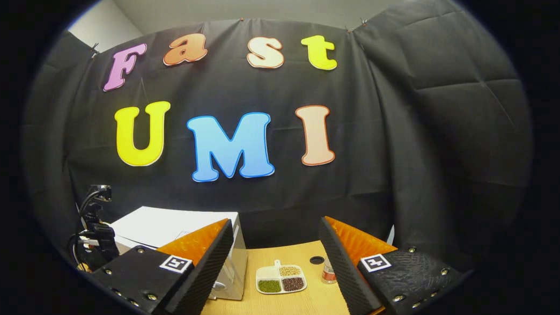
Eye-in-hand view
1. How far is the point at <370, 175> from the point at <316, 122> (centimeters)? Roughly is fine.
around 38 cm
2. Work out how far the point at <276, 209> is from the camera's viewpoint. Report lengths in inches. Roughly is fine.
around 28 in
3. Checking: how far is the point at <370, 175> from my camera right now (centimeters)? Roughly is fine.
around 73 cm
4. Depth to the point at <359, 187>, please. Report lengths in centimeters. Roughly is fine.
around 74 cm
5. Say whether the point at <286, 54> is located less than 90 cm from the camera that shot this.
yes
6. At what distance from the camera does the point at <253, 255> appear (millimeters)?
around 559 mm
